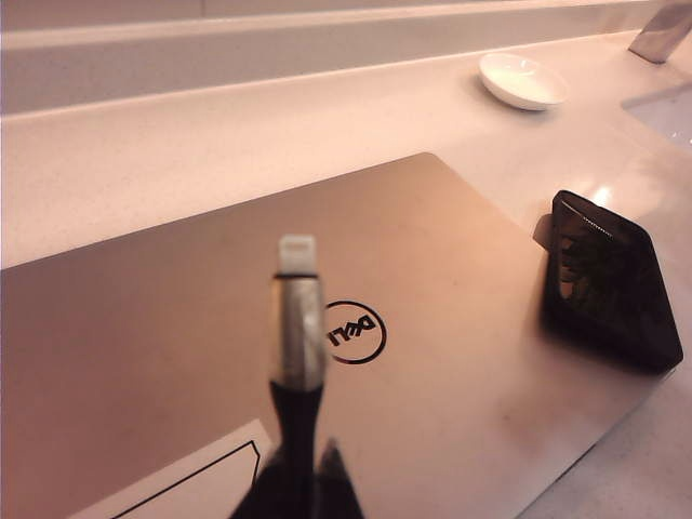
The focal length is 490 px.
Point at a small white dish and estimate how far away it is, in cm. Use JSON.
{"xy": [517, 80], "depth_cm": 56.1}
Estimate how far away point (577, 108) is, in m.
0.554
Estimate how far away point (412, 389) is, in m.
0.244
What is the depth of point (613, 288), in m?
0.313
